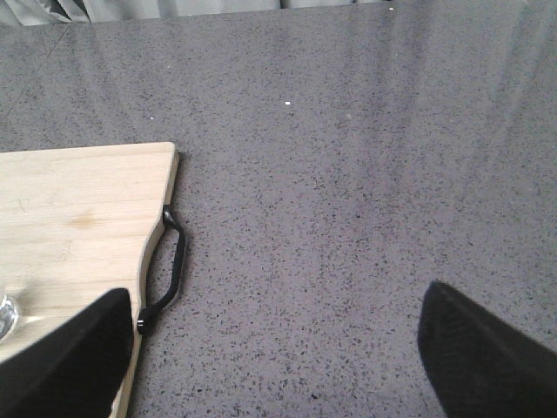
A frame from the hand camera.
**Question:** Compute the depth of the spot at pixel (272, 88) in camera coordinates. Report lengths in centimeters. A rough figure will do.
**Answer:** 51cm.

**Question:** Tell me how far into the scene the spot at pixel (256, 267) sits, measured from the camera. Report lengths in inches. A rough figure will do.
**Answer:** 13in.

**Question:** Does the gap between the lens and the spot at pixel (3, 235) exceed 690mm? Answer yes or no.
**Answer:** No.

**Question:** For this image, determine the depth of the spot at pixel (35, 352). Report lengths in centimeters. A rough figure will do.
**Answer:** 8cm.

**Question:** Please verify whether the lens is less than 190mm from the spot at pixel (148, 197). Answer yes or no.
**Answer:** No.

